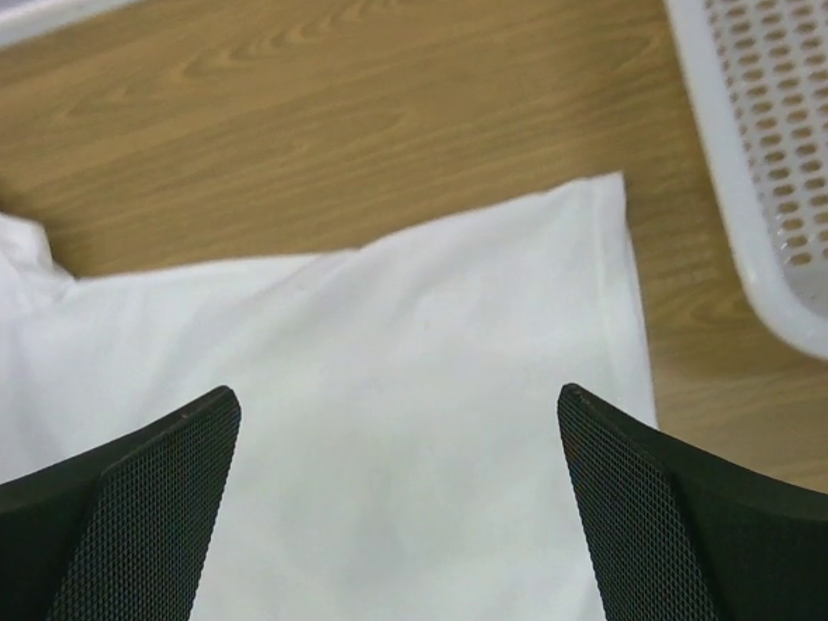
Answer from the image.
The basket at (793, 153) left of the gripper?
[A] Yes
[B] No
[B] No
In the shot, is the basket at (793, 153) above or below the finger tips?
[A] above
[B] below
[A] above
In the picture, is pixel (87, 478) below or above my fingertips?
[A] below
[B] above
[A] below
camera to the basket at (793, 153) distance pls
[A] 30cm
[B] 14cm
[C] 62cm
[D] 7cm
[A] 30cm
